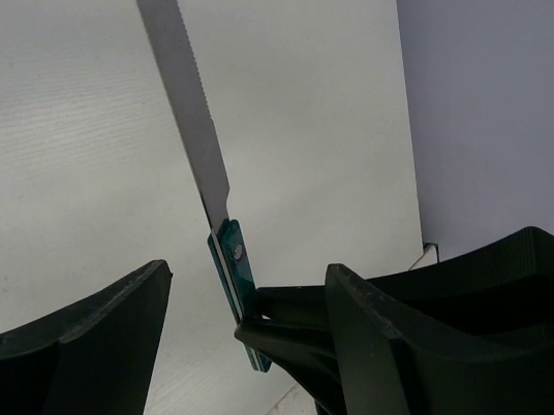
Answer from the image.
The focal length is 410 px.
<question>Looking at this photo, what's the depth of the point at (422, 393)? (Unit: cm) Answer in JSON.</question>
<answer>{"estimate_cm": 6.3}</answer>
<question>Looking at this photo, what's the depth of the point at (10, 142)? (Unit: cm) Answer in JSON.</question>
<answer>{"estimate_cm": 25.2}</answer>
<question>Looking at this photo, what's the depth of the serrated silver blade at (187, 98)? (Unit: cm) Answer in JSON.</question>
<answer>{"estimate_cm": 10.4}</answer>
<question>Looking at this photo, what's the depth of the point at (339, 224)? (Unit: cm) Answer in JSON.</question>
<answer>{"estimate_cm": 52.7}</answer>
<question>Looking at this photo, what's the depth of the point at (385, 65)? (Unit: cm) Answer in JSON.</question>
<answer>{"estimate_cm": 58.6}</answer>
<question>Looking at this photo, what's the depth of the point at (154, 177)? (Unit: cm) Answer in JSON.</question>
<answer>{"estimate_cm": 32.9}</answer>
